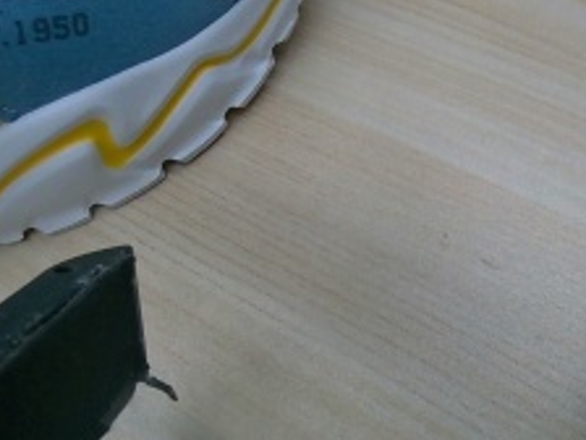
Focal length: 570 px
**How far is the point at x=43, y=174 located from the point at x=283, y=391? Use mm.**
65 millimeters

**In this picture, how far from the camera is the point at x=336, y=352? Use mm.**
109 millimeters

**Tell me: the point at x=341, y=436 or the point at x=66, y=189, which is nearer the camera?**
The point at x=341, y=436

